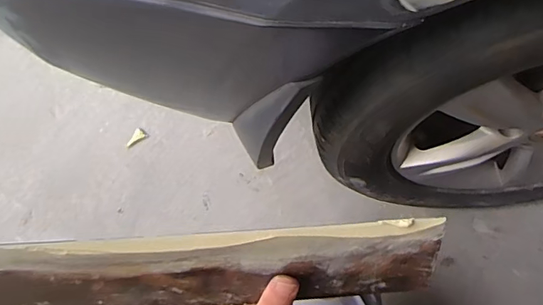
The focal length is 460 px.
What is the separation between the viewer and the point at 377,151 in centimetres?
64.0

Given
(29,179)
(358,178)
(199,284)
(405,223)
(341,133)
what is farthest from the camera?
(29,179)

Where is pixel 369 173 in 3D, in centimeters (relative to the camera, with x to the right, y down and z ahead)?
(15.2, 3.3, 70.7)

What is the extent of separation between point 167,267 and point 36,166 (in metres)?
0.872

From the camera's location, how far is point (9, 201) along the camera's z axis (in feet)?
3.385

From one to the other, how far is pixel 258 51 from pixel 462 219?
72.8 centimetres

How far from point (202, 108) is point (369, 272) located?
28.5 cm

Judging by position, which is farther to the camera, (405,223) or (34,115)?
(34,115)

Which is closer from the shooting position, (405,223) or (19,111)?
(405,223)

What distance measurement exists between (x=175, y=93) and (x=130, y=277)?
23.7 centimetres

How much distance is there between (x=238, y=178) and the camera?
1.017 m

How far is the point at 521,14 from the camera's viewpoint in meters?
0.416

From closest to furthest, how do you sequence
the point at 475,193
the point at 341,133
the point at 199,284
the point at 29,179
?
the point at 199,284 → the point at 341,133 → the point at 475,193 → the point at 29,179

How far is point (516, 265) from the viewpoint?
2.990 ft

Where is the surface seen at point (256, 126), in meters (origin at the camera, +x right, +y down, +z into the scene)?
(-0.017, -0.030, 0.530)

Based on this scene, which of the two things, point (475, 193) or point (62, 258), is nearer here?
point (62, 258)

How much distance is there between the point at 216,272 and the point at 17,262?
12.8 cm

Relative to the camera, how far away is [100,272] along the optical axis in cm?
32.6

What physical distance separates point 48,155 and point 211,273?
0.878 metres

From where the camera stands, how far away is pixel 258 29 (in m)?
0.366

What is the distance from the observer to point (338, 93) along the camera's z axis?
0.564m

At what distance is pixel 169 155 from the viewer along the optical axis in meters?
1.047

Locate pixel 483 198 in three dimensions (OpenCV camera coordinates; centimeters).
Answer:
(41.4, 8.9, 88.5)
